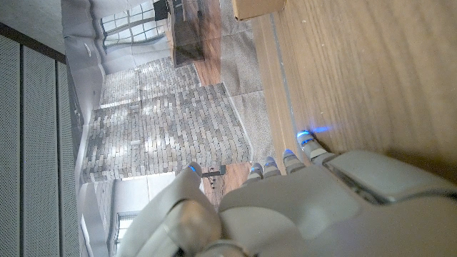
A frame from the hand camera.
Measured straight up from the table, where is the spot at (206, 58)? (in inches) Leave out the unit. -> 7.1
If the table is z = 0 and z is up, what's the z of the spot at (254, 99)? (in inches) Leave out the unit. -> 1.2
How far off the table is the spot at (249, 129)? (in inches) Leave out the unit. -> 2.6
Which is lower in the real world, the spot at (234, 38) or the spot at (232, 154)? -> spot at (234, 38)
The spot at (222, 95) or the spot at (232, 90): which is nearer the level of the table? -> spot at (232, 90)
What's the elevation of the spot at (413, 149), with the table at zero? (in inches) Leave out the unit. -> 0.0
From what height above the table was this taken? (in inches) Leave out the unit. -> 2.7
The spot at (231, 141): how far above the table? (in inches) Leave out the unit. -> 5.4
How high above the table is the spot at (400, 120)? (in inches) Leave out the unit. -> 0.0
